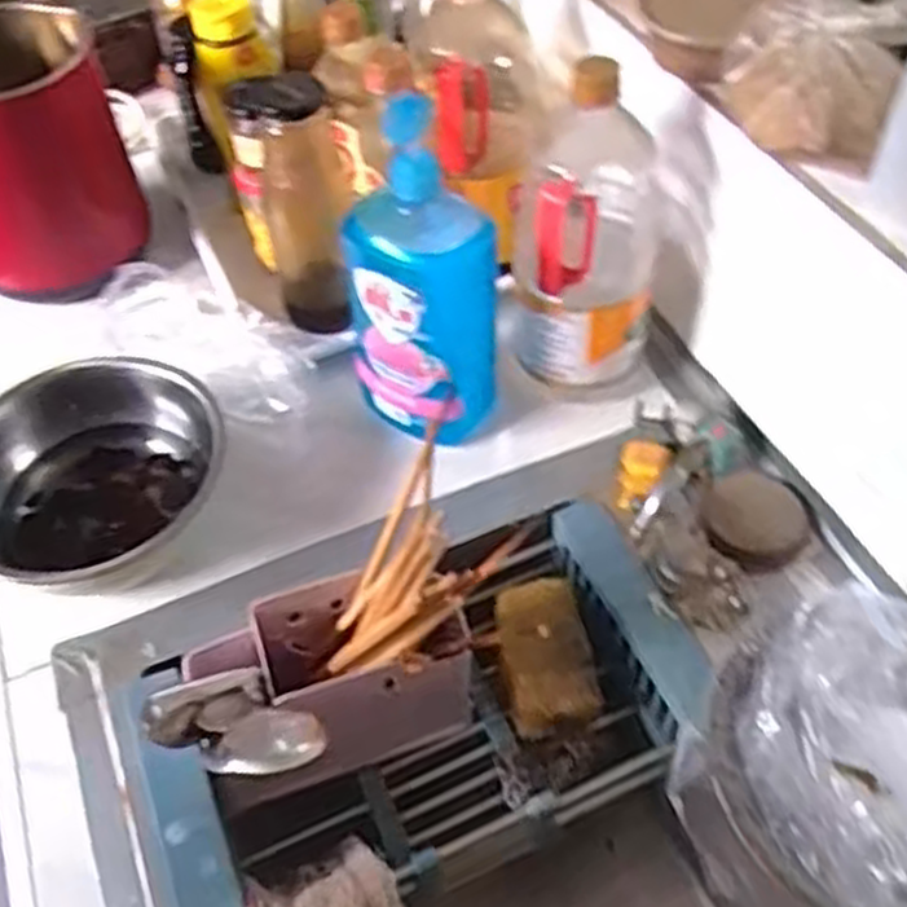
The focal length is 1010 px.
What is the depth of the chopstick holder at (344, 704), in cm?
71.1
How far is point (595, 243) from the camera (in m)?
0.735
